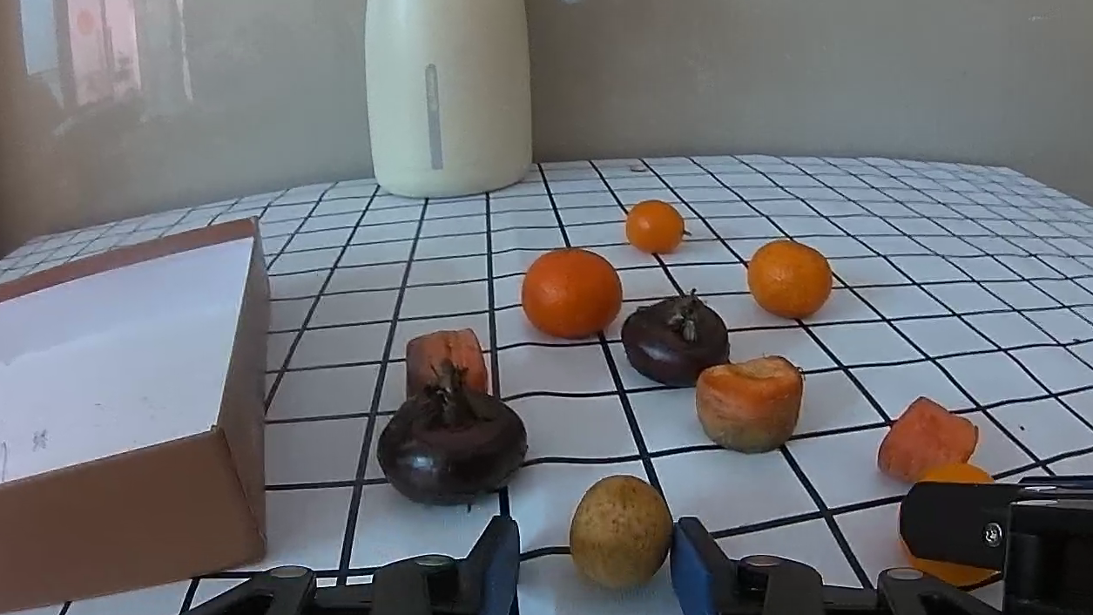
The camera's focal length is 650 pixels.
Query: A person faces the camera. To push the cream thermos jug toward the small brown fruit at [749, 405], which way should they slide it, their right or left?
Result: left
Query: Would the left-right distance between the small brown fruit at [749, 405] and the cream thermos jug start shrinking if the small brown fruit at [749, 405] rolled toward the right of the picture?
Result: no
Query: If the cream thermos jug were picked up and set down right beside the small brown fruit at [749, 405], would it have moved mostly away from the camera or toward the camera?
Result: toward the camera
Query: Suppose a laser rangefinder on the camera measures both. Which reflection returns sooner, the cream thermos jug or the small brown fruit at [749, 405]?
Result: the small brown fruit
